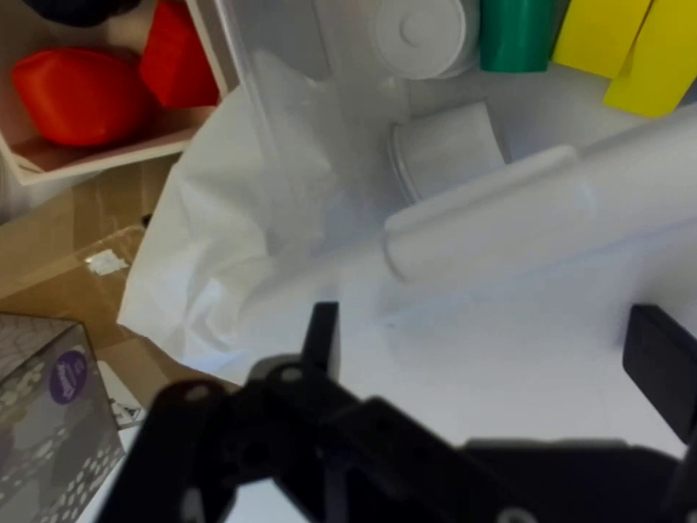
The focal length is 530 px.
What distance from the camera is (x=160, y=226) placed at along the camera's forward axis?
26.9cm

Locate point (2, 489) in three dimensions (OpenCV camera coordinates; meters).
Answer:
(-0.173, 0.114, 0.278)

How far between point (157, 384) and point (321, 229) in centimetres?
18.1

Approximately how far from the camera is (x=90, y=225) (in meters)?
0.302

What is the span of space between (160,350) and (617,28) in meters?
0.289

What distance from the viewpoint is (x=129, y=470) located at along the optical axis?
0.294 feet

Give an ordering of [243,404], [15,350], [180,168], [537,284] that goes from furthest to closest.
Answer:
[15,350]
[180,168]
[537,284]
[243,404]

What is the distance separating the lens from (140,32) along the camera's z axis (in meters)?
0.286

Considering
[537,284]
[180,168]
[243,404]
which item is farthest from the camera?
[180,168]

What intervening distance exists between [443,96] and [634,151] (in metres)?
0.145

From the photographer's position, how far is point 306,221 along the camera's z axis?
0.712ft

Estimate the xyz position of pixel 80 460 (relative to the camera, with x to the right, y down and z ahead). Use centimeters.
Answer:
(-16.2, 12.1, 33.4)

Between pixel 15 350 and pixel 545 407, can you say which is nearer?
pixel 545 407

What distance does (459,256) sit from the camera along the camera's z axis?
0.143m

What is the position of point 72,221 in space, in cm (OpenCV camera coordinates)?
(-15.5, -2.3, 31.0)

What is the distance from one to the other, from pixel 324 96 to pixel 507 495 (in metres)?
0.194

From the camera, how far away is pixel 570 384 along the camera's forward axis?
16.2 cm

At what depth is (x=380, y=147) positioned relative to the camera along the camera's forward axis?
0.843 ft

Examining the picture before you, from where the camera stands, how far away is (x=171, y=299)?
0.930 feet

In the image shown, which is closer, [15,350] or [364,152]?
[364,152]

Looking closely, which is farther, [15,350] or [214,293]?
[15,350]

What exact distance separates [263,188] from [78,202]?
15.0 cm

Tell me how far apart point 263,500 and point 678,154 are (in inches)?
16.52
